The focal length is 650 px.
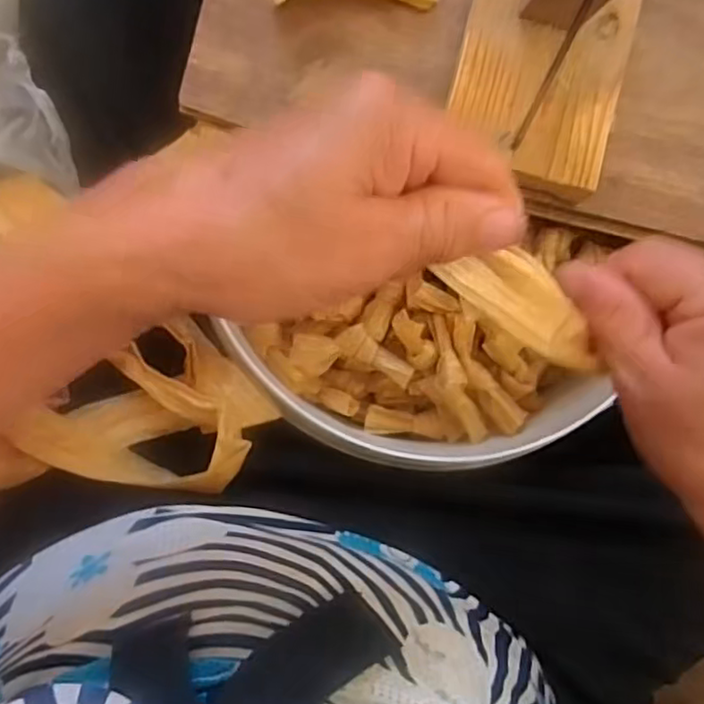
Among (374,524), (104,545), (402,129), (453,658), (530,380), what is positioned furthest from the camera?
(374,524)

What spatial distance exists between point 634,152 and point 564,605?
29.8 cm

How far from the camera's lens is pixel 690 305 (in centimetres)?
23.0

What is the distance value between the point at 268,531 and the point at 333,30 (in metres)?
0.270

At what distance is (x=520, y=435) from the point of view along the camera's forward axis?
40.7 cm

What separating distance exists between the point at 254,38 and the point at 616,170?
21.8cm

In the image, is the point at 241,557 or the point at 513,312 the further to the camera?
the point at 241,557

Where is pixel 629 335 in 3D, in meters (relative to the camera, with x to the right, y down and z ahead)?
(0.102, -0.007, 0.241)

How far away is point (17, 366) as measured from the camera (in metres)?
0.197

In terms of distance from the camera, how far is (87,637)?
0.280 metres

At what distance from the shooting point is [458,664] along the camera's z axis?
292mm

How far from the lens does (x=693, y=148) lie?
0.373m

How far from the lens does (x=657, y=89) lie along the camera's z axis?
0.374 metres

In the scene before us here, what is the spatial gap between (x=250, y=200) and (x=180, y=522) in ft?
0.688

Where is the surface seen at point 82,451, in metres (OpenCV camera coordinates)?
(-0.150, 0.055, 0.364)

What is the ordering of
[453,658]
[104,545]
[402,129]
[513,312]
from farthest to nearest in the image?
1. [104,545]
2. [453,658]
3. [513,312]
4. [402,129]

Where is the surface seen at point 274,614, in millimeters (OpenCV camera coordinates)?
(-32, 106, 268)

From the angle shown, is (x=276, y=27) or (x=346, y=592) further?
(x=276, y=27)

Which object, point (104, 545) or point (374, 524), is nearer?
point (104, 545)

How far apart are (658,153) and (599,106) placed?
52 mm

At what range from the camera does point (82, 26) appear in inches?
14.47

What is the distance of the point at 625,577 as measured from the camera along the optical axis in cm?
43.0

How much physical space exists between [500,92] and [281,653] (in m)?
0.289
